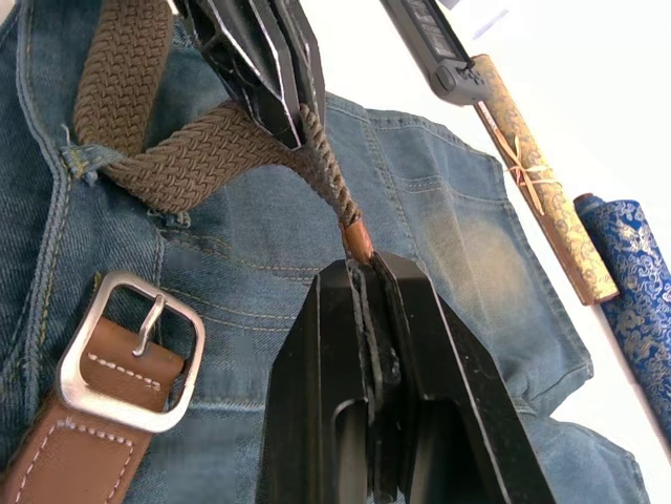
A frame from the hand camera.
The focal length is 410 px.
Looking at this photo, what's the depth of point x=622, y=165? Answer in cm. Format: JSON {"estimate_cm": 59.1}
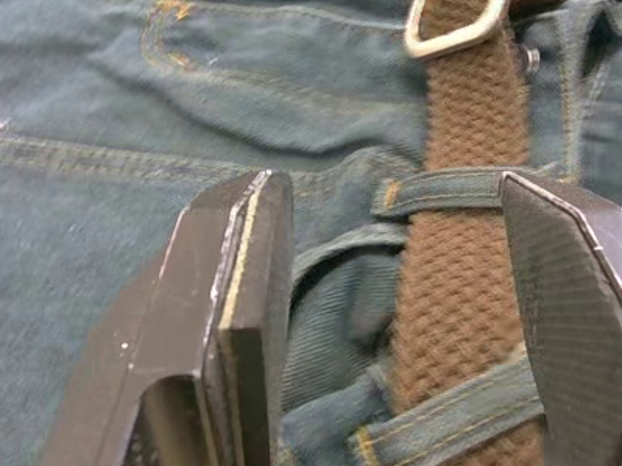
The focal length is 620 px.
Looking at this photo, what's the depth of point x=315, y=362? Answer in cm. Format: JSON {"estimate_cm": 17.1}
